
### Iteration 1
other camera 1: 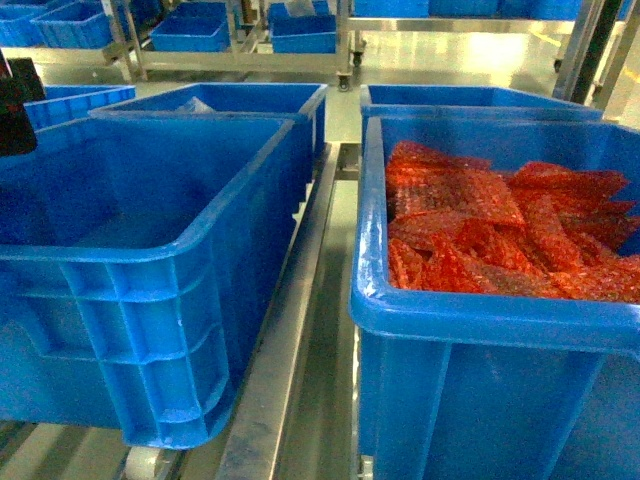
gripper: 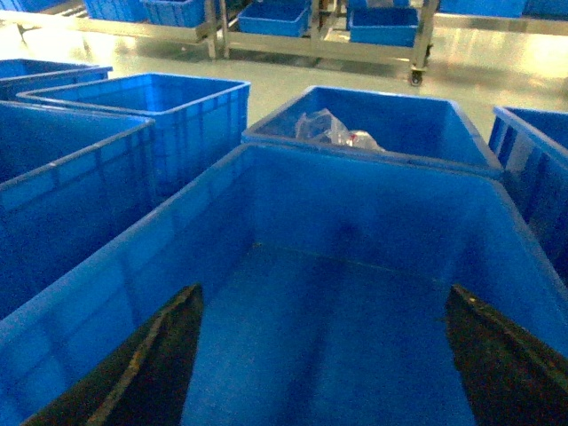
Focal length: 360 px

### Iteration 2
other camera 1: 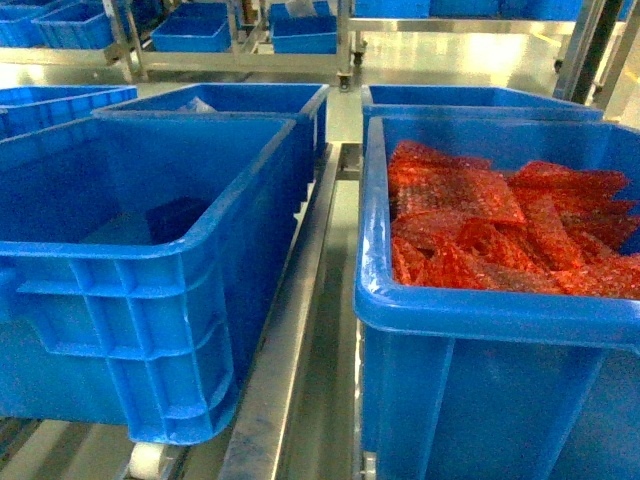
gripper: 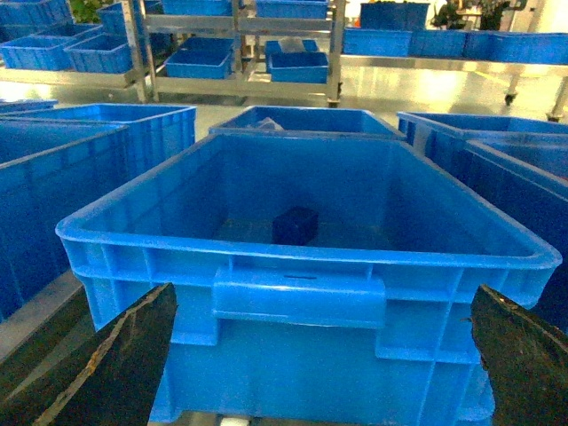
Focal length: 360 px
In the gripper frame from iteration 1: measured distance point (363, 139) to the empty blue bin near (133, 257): 20.4 inches
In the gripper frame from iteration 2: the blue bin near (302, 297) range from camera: 8.2 inches
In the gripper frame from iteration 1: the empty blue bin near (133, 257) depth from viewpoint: 10.6 inches
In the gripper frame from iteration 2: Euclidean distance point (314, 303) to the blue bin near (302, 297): 0.3 inches
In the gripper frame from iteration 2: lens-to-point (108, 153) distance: 22.9 inches
